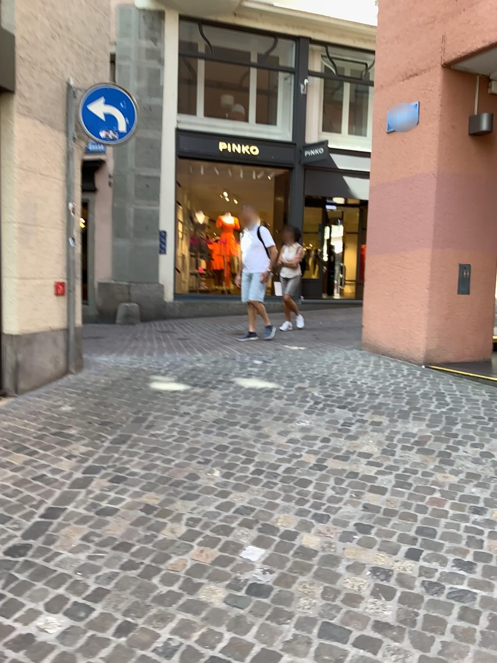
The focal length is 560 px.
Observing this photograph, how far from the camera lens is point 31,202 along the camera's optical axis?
4.79 meters

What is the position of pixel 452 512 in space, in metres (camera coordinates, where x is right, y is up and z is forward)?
(0.97, -0.87, 2.65)

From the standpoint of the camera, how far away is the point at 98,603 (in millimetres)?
2098

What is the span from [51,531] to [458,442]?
2.41 metres

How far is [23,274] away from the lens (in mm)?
4672

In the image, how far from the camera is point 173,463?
130 inches

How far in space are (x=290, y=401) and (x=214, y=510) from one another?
1747 millimetres

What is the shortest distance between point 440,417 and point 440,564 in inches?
71.5

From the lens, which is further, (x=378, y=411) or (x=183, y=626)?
(x=378, y=411)

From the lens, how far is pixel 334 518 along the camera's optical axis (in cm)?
264

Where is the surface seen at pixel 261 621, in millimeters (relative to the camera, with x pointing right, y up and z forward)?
(42, -1034, 1970)

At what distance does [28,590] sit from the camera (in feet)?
7.18

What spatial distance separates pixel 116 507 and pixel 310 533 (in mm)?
982

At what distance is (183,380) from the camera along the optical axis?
496 cm

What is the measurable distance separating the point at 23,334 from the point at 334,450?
2832 mm

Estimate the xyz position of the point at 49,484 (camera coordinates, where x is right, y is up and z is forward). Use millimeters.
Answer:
(-1100, -849, 3051)

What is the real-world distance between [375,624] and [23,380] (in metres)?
3.69

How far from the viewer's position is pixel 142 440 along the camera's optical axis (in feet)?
12.0

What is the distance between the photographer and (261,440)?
11.9ft
